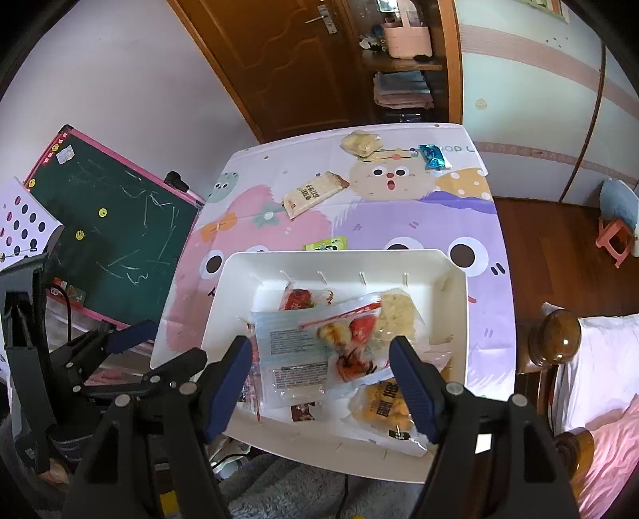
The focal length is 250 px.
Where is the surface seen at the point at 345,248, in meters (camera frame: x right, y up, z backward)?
(0.040, 0.041, -0.382)

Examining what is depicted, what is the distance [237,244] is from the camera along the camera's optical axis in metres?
0.48

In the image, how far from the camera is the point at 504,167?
33.05 inches

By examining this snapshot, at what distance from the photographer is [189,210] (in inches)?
30.36

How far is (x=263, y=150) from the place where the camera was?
2.015 feet

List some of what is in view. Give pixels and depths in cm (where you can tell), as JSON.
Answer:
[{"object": "big red-and-white DONGZAO bag", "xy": [320, 347]}, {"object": "blue packet", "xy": [433, 156], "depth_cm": 39.2}, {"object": "pale puff pack", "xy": [362, 144], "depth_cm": 45.7}, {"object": "beige bar", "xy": [316, 194], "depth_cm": 44.9}, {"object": "white tray", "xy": [224, 280], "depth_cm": 33.5}, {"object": "green packet", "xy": [326, 244]}]

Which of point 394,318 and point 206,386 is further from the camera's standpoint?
point 394,318

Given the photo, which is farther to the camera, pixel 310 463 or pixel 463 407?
pixel 310 463

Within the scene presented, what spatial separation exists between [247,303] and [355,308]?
0.20m

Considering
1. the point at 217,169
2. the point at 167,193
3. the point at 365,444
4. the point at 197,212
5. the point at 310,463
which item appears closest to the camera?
the point at 310,463

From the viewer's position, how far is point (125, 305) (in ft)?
1.85

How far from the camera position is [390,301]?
0.820ft

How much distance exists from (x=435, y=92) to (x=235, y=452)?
1692 millimetres

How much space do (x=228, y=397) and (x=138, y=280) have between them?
0.74 m

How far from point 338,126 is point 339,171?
124.4cm

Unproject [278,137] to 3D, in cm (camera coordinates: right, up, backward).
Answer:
(-31.8, 104.0, -162.1)

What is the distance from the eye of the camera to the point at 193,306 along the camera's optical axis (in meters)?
0.45

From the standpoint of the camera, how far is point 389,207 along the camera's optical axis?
0.40 m
